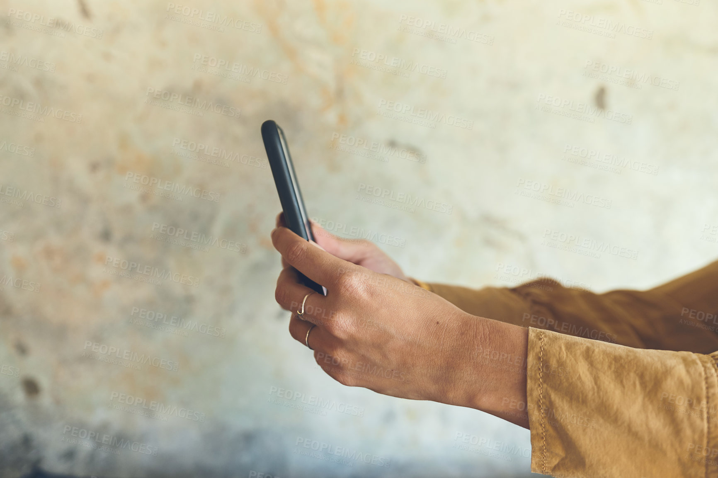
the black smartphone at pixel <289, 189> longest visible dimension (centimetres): 13.5
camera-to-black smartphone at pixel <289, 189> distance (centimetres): 35.9
